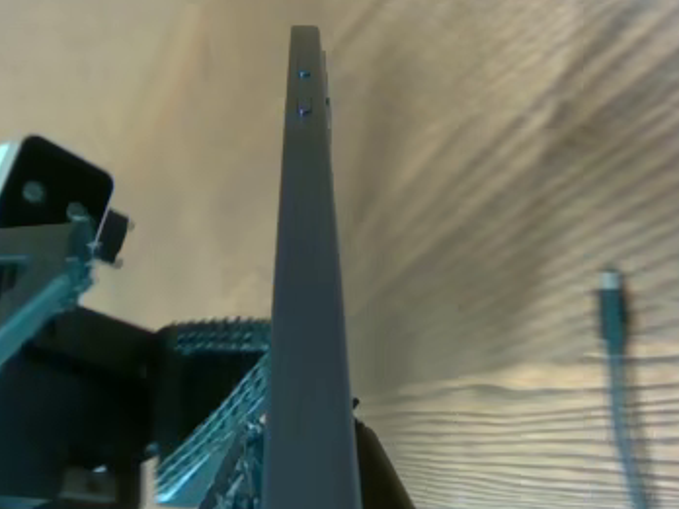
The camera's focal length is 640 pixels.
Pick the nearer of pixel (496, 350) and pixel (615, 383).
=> pixel (615, 383)
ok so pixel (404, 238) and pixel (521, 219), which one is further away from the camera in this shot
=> pixel (404, 238)
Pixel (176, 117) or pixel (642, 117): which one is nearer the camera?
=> pixel (642, 117)
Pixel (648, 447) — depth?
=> 260 mm
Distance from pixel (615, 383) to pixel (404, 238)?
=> 139 mm
